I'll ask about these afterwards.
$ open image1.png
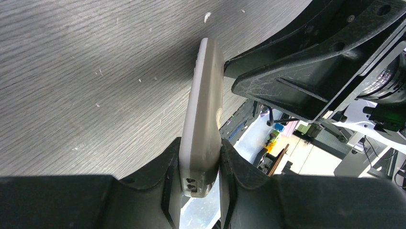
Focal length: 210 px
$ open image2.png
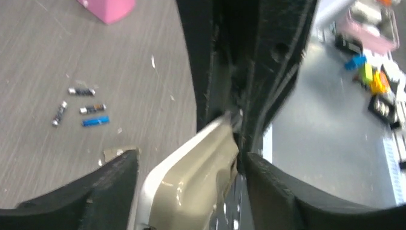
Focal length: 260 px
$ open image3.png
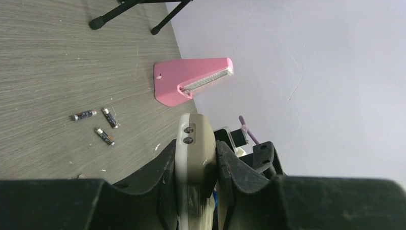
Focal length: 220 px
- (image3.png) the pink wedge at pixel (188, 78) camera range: 0.54 metres
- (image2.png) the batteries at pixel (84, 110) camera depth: 0.44 metres
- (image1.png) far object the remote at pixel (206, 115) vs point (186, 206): Point (186, 206)
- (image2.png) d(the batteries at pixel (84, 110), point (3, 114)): 0.12 metres
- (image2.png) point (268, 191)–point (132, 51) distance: 0.49 metres
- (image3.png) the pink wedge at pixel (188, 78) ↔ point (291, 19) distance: 0.36 metres
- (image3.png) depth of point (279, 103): 0.72 metres
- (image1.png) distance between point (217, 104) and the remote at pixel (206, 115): 0.02 metres
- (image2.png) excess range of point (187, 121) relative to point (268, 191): 0.41 metres
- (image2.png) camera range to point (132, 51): 0.53 metres
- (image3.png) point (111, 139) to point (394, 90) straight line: 0.75 metres
